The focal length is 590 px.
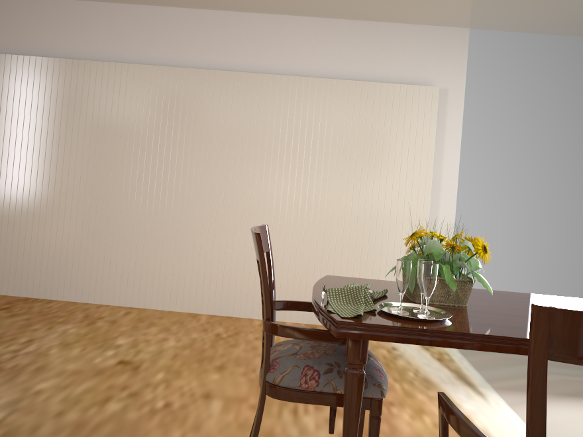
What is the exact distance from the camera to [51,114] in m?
4.66

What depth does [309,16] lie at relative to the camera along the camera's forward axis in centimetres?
463

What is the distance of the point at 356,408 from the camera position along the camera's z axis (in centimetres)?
154

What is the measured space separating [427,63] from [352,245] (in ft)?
5.15

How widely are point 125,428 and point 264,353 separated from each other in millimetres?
1124

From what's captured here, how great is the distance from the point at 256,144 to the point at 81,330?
6.12ft

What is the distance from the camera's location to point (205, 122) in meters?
4.63

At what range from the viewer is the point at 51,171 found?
4.68 meters

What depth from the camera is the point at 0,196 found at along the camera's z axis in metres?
4.70

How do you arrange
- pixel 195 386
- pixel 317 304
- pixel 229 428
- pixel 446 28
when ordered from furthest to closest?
pixel 446 28, pixel 195 386, pixel 229 428, pixel 317 304

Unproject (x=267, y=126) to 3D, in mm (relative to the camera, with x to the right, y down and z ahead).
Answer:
(-187, -731, 4619)

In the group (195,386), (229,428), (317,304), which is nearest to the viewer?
(317,304)

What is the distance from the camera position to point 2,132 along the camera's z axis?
467cm

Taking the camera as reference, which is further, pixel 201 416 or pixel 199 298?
pixel 199 298

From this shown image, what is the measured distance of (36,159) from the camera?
15.4ft

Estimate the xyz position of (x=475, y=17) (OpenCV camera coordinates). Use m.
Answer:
(1.38, -1.51, 4.31)

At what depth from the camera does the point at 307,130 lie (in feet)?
15.1

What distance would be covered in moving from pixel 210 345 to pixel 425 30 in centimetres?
293

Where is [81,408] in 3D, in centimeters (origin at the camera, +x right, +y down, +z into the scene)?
(-95, 86, 272)

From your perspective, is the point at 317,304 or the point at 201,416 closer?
the point at 317,304

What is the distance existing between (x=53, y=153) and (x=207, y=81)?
138 cm

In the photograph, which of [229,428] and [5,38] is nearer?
[229,428]

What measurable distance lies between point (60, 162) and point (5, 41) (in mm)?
1131
